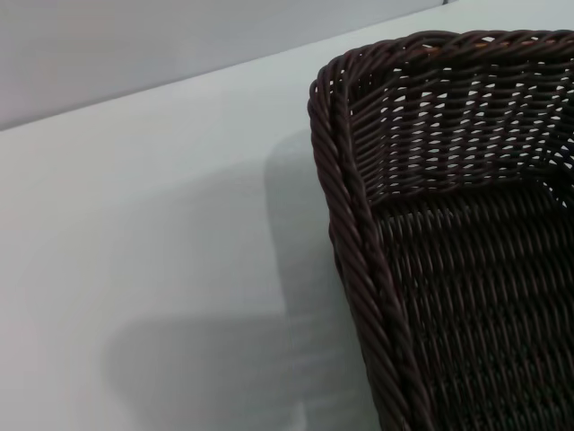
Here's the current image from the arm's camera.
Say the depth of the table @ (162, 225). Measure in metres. Close to 0.379 metres.
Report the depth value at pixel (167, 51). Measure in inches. About 15.8 inches.
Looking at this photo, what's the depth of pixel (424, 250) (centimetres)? It's about 36.3 centimetres away.
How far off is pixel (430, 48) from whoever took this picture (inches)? Approximately 11.7 inches.
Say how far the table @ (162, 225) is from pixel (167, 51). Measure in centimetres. They're about 12.9 centimetres apart.
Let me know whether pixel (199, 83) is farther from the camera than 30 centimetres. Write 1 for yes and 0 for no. 1
